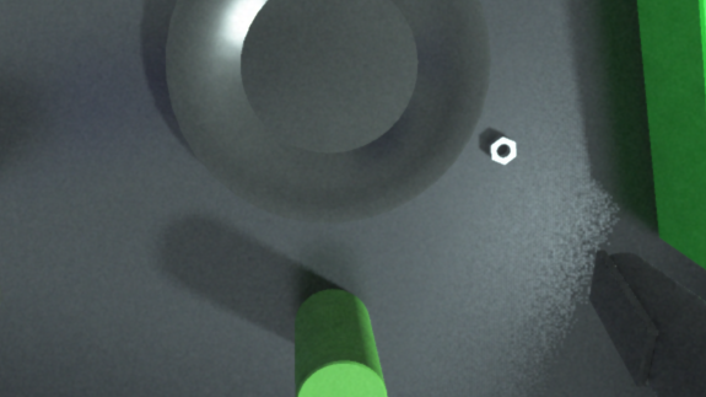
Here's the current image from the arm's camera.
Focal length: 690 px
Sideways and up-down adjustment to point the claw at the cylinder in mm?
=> right 5, then down 143
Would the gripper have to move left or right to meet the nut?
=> right
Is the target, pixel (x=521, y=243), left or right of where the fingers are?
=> right
